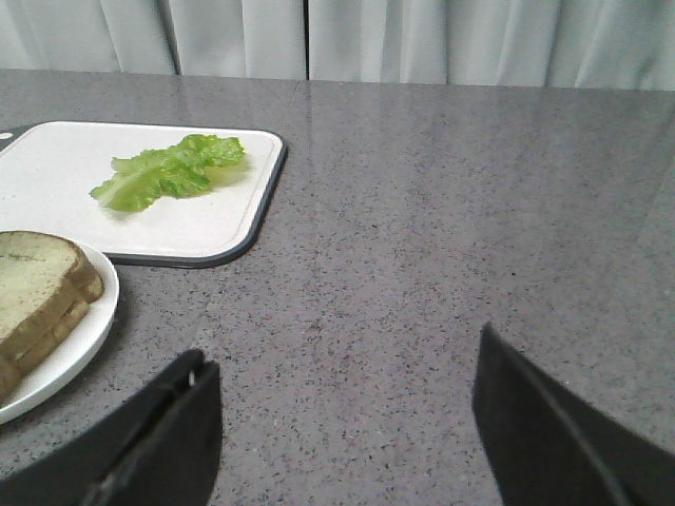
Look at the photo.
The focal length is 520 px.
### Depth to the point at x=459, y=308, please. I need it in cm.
39.3

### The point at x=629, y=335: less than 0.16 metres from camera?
No.

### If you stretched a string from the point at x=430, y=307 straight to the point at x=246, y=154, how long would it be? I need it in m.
0.288

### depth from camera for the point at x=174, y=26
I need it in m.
0.745

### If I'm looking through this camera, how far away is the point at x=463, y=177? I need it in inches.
21.5

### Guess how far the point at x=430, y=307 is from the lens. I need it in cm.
39.3

